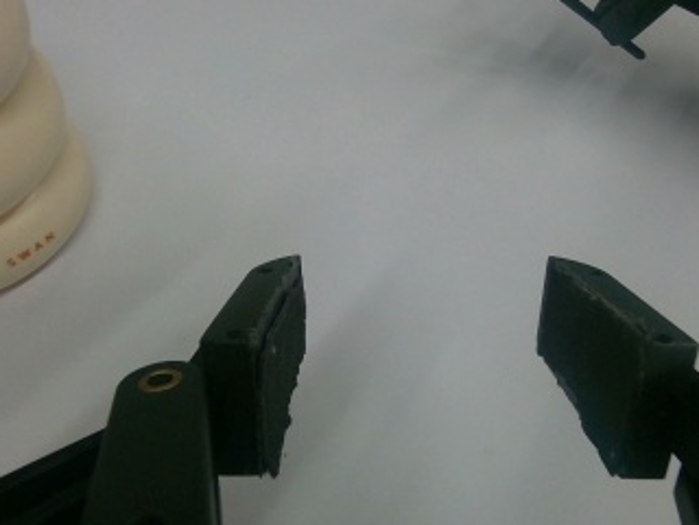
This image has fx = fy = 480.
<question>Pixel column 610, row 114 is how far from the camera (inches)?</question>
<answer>12.5</answer>
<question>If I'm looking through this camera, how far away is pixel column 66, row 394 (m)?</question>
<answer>0.171</answer>
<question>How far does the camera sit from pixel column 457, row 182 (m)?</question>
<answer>0.259</answer>
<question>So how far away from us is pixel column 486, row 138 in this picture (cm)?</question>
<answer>28.2</answer>
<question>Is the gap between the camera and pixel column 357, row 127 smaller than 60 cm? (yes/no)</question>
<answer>Yes.</answer>
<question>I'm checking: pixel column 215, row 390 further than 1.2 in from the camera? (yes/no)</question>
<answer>Yes.</answer>
